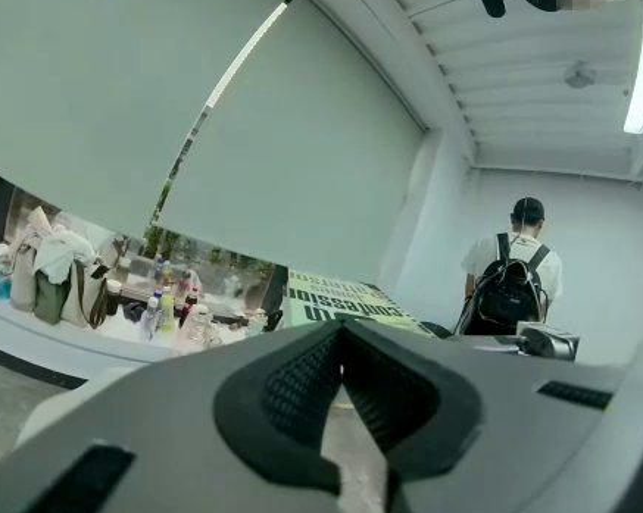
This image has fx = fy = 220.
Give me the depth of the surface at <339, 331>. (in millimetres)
~104 mm
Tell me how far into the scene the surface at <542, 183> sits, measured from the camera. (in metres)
~1.365 m
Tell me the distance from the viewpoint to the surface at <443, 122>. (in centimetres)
~105.8 cm
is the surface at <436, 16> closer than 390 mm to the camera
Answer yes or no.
no
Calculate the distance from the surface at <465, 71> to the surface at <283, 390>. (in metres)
~1.741 m
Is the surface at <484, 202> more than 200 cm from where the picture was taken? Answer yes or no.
no
